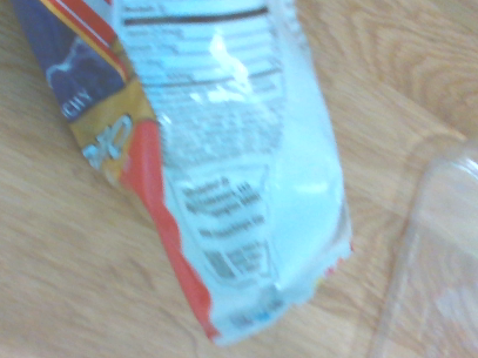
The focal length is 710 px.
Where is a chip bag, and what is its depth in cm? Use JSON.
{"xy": [204, 142], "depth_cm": 20.5}
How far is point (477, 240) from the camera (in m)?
0.327
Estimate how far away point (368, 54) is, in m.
0.314
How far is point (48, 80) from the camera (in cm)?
22.9
